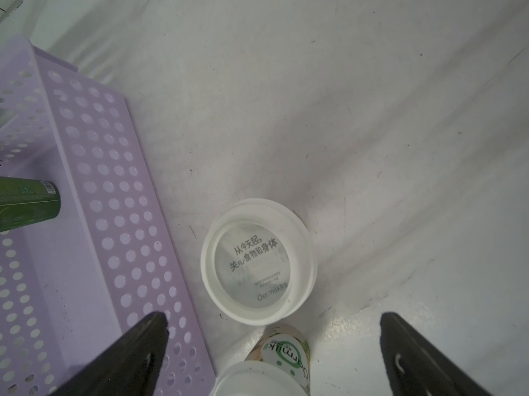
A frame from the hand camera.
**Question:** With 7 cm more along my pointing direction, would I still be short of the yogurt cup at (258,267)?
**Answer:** No

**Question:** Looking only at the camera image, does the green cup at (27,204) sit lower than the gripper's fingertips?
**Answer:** No.

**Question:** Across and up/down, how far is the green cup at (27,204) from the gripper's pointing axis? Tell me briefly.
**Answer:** Go 27.9 cm to the left and 3.0 cm down.

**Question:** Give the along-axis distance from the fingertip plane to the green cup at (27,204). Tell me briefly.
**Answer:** Something like 15.6 cm.

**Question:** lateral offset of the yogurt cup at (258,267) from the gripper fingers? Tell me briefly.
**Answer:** About 1.0 cm to the left.

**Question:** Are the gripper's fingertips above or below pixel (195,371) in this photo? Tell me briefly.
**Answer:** The gripper's fingertips appear above pixel (195,371) in the photo.

